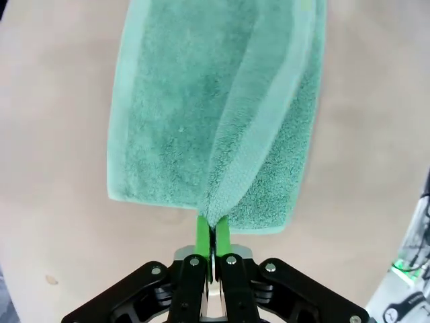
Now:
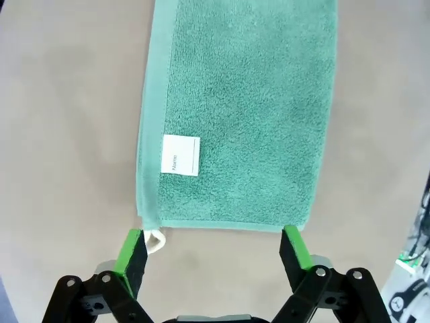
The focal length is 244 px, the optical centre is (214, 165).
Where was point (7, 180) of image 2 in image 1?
[3, 161]
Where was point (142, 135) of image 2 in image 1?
[111, 124]
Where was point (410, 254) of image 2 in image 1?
[411, 265]
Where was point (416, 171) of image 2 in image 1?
[410, 174]
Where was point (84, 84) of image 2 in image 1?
[65, 79]
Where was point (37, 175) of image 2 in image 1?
[27, 157]
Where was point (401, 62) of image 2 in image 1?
[391, 55]
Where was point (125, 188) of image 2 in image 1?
[97, 171]
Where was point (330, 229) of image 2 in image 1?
[304, 229]
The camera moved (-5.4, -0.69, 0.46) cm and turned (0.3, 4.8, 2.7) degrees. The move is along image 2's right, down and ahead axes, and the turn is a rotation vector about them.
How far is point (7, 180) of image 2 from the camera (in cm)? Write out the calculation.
In image 1: (3, 161)
Lens distortion: too large to triangulate
Depth ≈ 18.1 cm
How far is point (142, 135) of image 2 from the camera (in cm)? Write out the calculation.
In image 1: (111, 124)
Lens distortion: too large to triangulate
Depth ≈ 19.7 cm
